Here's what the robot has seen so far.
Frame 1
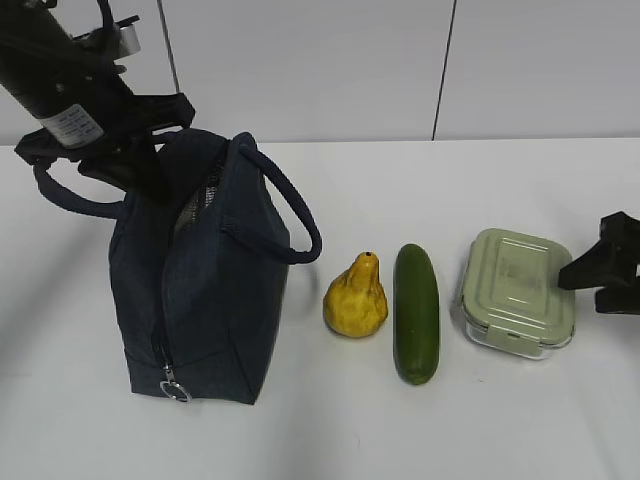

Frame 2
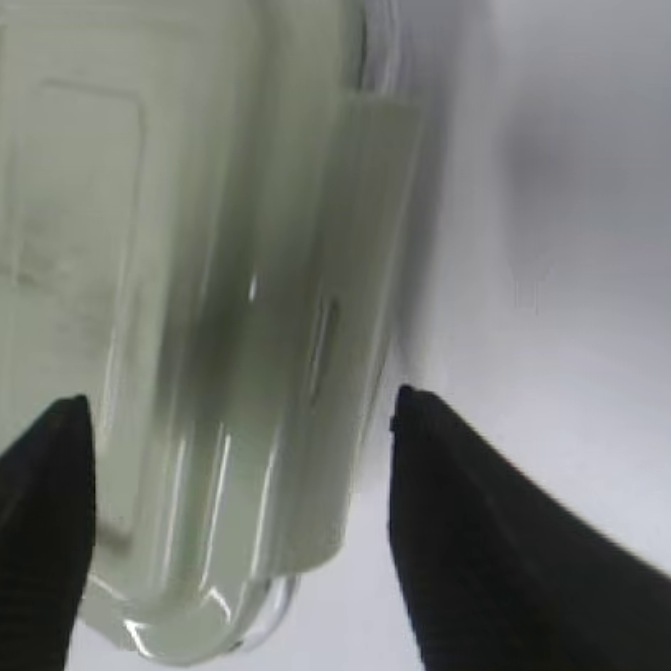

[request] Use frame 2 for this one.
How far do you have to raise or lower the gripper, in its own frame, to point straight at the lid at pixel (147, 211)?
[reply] up by 0.025 m
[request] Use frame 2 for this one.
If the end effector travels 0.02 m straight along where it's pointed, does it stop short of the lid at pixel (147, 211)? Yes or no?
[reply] yes
